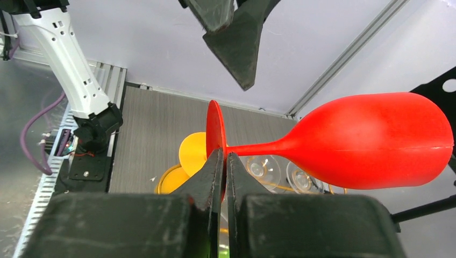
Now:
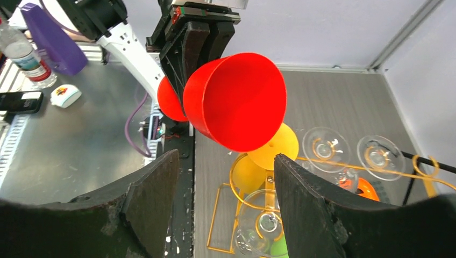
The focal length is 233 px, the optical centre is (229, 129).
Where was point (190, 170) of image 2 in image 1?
[103, 195]
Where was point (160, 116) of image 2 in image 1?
[73, 129]
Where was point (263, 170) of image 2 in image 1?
hidden
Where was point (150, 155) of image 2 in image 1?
[51, 174]
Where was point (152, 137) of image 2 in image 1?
[57, 154]
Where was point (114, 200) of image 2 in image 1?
on the gripper
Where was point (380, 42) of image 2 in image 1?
[296, 94]
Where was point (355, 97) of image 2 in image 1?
[276, 136]
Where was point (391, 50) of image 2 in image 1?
[304, 101]
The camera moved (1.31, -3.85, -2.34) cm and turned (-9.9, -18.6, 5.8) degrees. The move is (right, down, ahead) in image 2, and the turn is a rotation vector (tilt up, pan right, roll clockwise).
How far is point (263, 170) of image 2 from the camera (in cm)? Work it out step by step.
In image 1: hidden, so can't triangulate
Depth ≈ 33.6 cm
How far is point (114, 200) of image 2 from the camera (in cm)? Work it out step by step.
In image 1: it moves with the camera, so can't triangulate
Depth ≈ 7.0 cm
